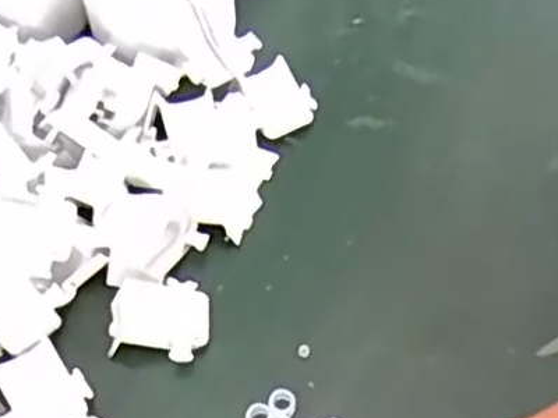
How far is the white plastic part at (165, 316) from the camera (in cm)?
30.8
